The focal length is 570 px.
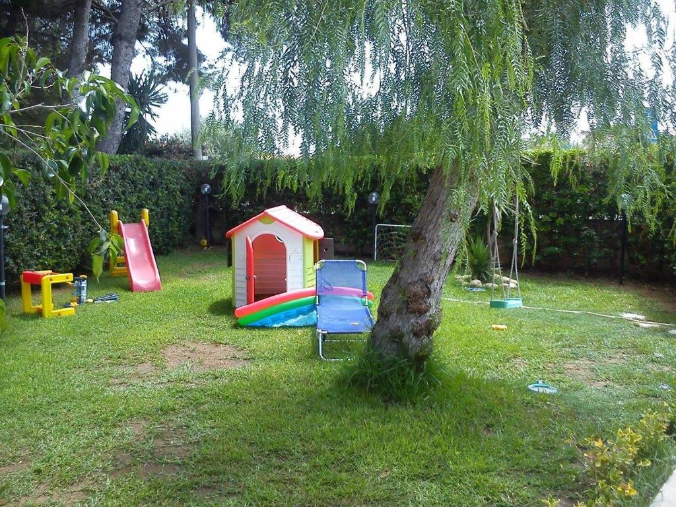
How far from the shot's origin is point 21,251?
311 inches

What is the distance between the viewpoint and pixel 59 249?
878cm

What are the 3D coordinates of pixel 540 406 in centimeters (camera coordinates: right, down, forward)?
(139, 105, 391)

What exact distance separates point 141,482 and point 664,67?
3.62m

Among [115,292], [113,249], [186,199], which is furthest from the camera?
[186,199]

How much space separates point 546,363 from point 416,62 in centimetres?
320

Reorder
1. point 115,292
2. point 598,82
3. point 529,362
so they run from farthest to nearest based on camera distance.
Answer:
point 115,292 > point 529,362 > point 598,82

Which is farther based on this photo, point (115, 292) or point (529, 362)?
point (115, 292)

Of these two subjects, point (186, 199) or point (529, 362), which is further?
point (186, 199)

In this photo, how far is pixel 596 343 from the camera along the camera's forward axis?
5660mm

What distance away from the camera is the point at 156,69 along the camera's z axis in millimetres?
16469

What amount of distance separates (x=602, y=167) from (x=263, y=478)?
21.5 ft

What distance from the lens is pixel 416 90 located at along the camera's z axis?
9.76 feet

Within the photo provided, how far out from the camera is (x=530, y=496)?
274 cm

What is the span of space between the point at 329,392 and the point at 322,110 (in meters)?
2.24

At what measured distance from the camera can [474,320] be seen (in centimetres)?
660

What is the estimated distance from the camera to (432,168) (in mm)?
3746

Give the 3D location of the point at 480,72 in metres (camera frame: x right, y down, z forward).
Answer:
(0.64, -0.81, 2.56)

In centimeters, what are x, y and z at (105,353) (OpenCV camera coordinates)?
(-219, 94, 538)

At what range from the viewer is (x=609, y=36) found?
10.9ft

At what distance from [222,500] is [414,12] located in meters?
2.50

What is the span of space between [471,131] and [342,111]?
23.3 inches

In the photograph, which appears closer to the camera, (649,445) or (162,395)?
(649,445)
